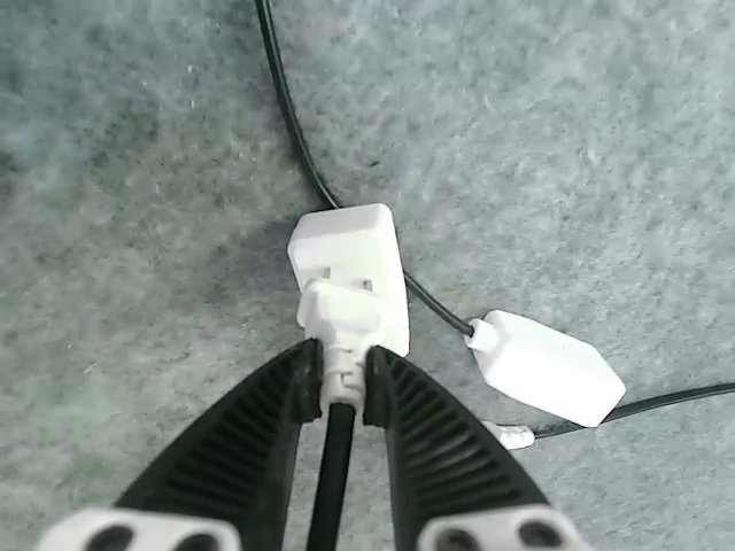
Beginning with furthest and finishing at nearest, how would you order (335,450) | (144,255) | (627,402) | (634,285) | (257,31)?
(627,402), (634,285), (144,255), (257,31), (335,450)

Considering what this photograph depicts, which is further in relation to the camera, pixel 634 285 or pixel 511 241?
pixel 634 285

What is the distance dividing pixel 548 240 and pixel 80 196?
6.01 inches

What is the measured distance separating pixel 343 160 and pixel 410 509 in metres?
0.11

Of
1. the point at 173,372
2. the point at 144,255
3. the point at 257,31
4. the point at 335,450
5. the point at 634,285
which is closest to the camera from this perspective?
the point at 335,450

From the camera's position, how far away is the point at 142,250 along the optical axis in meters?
0.16

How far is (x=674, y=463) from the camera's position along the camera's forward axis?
0.27 m

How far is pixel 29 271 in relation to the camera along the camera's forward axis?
0.15 metres

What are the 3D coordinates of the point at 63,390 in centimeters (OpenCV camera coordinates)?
(-10.6, 3.8, 17.4)

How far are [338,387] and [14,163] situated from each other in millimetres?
107

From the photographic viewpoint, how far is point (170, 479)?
82 millimetres

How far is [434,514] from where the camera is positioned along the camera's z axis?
0.08 metres

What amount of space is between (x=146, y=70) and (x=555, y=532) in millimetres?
140

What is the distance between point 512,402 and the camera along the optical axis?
0.732 ft

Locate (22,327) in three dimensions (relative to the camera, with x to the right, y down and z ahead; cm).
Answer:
(-11.1, 1.6, 16.1)

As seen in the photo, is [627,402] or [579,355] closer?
[579,355]

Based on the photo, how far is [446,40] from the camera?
0.494ft

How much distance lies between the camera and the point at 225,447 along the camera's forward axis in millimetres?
91

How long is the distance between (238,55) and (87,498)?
0.17m

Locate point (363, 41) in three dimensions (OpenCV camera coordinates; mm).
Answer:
(-4, -66, 146)

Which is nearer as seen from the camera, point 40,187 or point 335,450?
point 335,450

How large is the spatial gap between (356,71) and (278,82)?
23mm

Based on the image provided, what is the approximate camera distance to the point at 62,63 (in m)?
0.13
